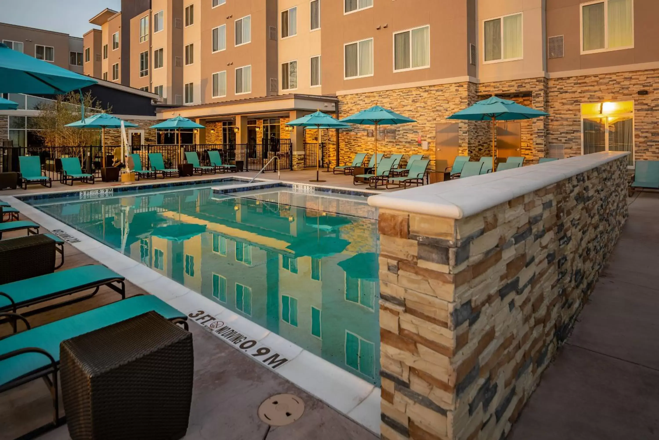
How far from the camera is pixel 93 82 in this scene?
5.16 metres

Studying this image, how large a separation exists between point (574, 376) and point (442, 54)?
705 inches

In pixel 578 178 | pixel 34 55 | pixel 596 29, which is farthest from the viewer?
pixel 34 55

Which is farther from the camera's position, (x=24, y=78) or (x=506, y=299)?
(x=24, y=78)

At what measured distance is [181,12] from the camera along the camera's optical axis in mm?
31938

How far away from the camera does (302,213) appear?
10.9 m

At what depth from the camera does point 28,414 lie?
255 centimetres

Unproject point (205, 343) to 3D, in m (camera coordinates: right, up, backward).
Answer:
(-1.02, -1.02, -3.44)

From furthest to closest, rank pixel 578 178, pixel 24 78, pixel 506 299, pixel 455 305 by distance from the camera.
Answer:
pixel 24 78, pixel 578 178, pixel 506 299, pixel 455 305

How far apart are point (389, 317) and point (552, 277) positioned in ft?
5.65

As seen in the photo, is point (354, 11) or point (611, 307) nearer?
point (611, 307)

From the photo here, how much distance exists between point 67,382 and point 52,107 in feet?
90.3

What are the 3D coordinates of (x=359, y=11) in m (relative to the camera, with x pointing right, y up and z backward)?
(1.50, 10.57, -21.22)

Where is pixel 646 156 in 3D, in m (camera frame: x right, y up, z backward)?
(11.78, 2.34, -15.52)

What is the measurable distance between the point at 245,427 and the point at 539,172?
9.48 feet

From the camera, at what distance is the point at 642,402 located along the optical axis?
106 inches

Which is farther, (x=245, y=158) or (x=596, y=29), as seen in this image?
(x=245, y=158)

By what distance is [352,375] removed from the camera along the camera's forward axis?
118 inches

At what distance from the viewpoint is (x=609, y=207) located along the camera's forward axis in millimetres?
5980

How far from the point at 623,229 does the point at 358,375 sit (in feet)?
23.4

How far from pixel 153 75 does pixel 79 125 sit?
2219cm

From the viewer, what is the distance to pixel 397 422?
211 cm

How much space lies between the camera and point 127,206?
1205cm
